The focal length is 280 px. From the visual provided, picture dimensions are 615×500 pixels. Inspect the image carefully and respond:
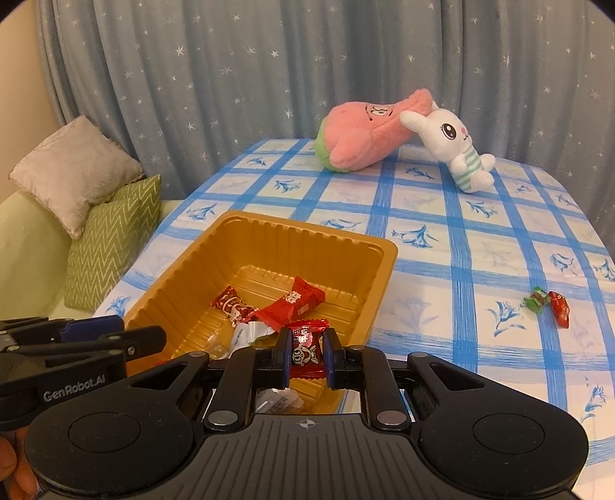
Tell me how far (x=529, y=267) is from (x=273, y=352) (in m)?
0.38

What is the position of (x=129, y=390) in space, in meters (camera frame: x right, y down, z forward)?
(-0.047, 0.033, 0.060)

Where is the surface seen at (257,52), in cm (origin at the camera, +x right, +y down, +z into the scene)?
(-13.2, -57.1, 60.4)

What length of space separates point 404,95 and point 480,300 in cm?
51.9

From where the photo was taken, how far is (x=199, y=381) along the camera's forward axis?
0.257ft

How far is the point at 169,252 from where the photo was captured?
0.41 meters

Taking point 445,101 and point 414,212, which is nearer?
point 414,212

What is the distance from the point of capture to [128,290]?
355 mm

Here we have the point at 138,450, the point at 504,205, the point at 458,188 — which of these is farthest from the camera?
the point at 458,188

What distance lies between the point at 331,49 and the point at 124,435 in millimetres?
791

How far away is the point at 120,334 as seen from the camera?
0.460 feet

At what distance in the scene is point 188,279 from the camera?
0.972 ft

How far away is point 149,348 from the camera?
0.523 ft

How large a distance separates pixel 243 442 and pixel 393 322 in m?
0.26

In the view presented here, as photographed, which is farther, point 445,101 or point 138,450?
point 445,101

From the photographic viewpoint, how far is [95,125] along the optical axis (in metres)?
0.88

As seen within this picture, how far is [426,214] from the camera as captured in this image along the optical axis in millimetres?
414

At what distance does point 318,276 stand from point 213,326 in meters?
0.13

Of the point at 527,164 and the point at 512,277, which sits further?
the point at 527,164

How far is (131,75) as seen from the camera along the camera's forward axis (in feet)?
2.34

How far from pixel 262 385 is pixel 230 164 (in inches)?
25.02

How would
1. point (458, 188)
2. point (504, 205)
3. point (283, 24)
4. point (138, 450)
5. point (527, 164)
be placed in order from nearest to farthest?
point (138, 450)
point (504, 205)
point (458, 188)
point (283, 24)
point (527, 164)

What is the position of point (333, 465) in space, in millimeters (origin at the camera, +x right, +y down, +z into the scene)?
(5, 36, 43)
